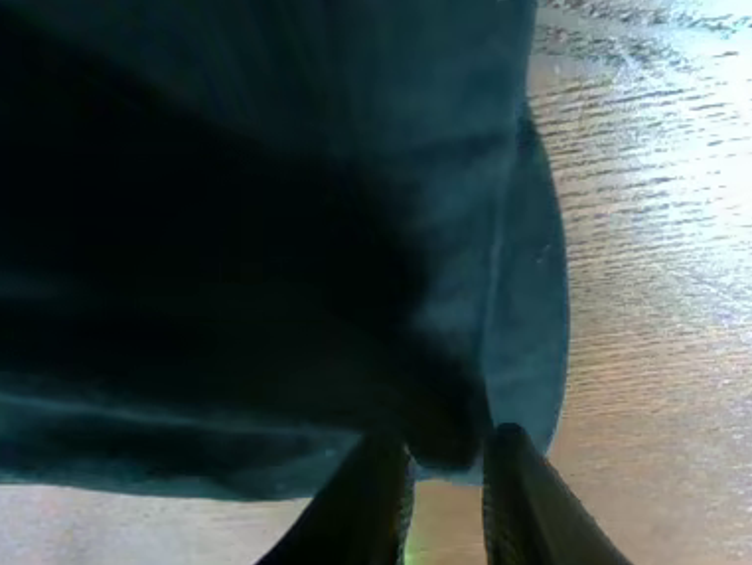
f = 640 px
**Left of the end effector or right of it, where's the cloth at pixel (196, 253)?**
left

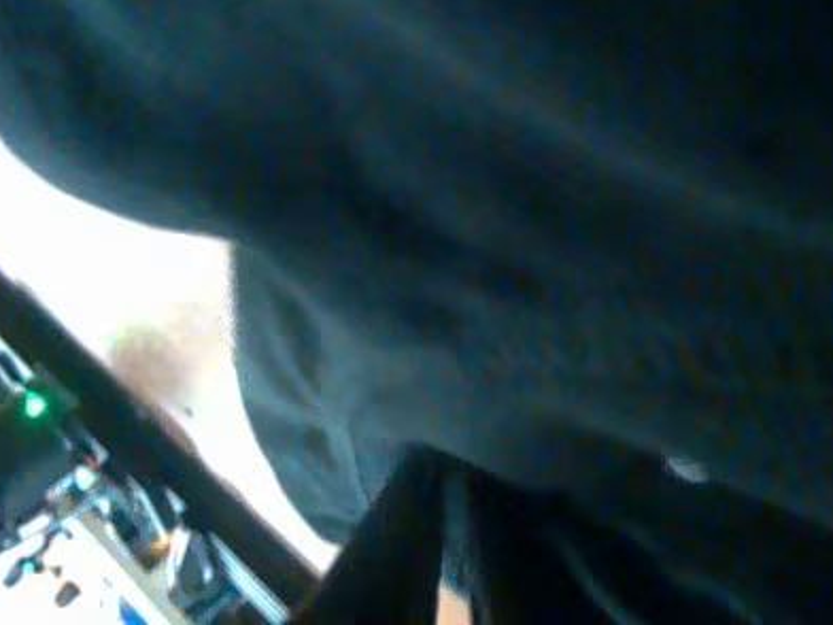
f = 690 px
**Left of the end effector or right of it, where's the cloth at pixel (666, 30)?**
right

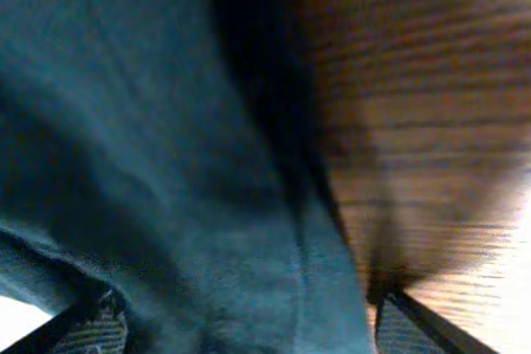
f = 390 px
**Left of the end effector or right of it, where's the cloth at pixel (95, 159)?**
left

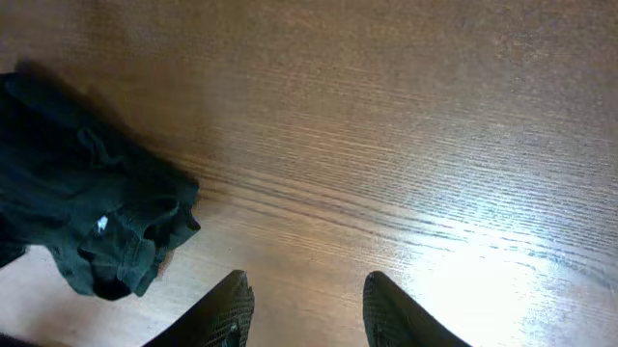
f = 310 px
**Left of the end effector or right of it, where's the cloth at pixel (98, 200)?**
left

